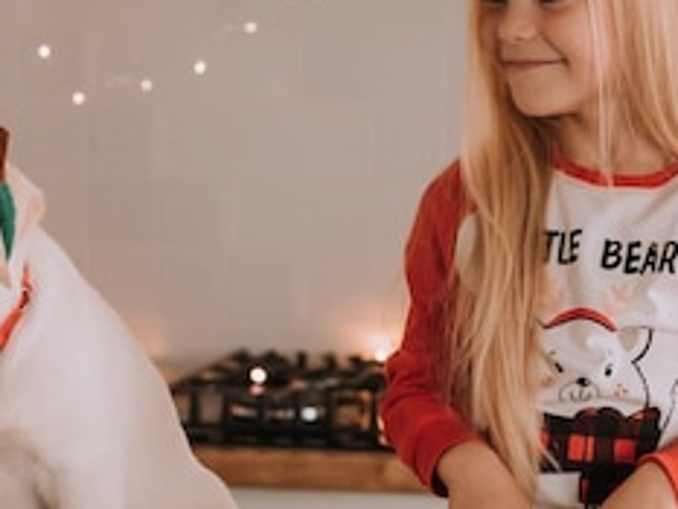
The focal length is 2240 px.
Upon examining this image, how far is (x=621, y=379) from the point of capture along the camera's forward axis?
5.80 feet

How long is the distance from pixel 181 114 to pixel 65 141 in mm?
177

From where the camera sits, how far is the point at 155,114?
329 cm

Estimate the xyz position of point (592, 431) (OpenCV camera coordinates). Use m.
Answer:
(0.20, 0.14, 1.76)

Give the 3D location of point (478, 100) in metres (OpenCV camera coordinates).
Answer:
(0.12, -0.13, 1.87)

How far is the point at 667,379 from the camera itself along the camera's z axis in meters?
1.77

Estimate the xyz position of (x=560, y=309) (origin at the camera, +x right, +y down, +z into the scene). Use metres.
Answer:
(0.18, 0.04, 1.81)

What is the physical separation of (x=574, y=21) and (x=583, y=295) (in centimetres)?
22

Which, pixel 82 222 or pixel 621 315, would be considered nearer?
pixel 621 315

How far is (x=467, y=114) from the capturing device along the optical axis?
188 cm

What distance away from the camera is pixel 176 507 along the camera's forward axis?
67.6 inches

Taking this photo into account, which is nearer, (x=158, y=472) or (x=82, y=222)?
(x=158, y=472)

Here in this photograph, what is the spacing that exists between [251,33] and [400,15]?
22 cm

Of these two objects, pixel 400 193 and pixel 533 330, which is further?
pixel 400 193

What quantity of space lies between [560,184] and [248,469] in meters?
0.99

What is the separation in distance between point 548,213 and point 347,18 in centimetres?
144

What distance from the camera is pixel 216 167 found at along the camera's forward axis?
328 centimetres

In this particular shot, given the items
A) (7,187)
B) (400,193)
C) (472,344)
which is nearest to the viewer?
(7,187)

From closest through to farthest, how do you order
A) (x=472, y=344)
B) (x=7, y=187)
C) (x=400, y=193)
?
(x=7, y=187), (x=472, y=344), (x=400, y=193)

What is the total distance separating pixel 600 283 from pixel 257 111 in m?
1.52

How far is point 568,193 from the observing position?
1835 millimetres

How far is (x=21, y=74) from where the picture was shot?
3.31 metres

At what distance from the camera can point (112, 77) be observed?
3291mm
